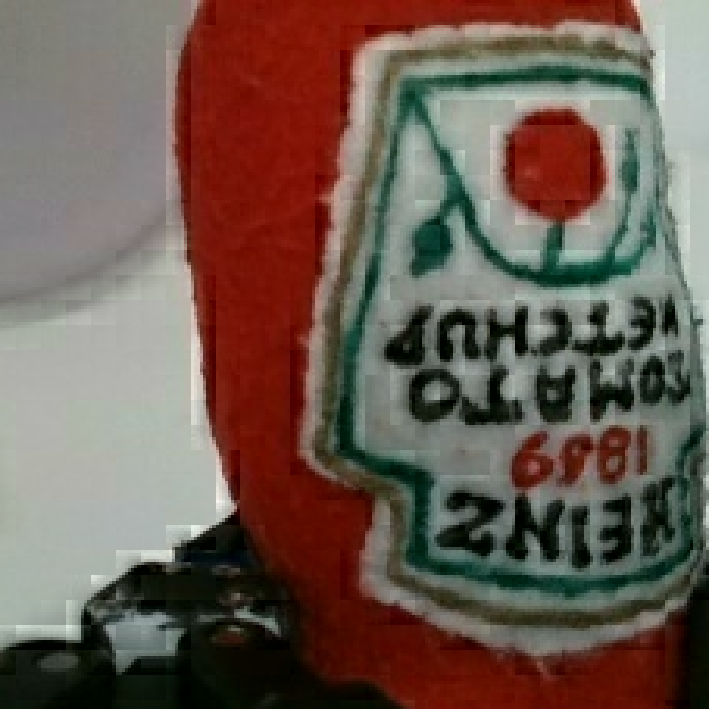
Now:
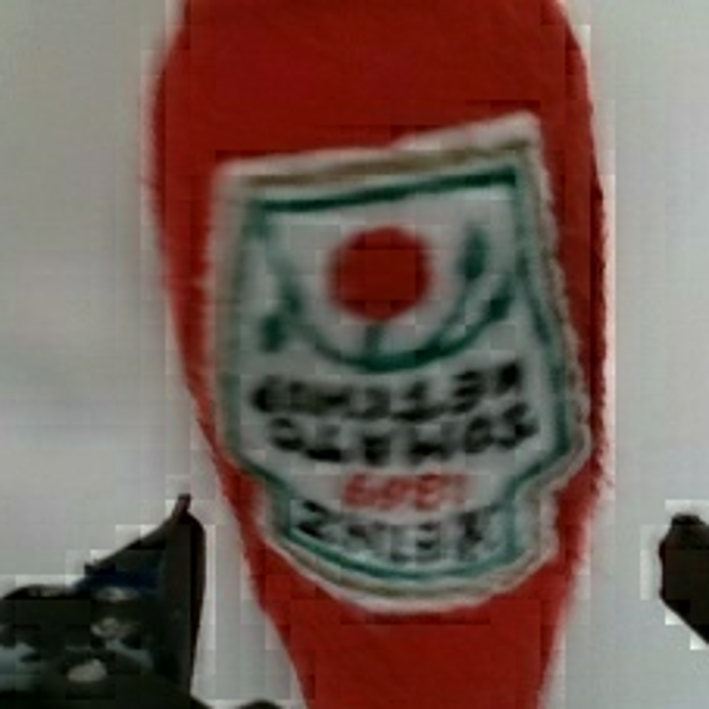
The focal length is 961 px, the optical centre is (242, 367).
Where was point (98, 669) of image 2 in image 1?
on the gripper
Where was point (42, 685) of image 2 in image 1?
on the gripper
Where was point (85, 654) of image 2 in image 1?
on the gripper
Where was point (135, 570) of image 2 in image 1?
on the gripper
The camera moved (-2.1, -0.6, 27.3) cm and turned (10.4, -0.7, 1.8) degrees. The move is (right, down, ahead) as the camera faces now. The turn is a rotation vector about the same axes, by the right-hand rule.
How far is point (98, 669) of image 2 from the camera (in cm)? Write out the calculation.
In image 1: it moves with the camera, so can't triangulate
Depth by eye ≈ 9.9 cm
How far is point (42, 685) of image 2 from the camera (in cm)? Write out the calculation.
In image 1: it moves with the camera, so can't triangulate
Depth by eye ≈ 9.9 cm
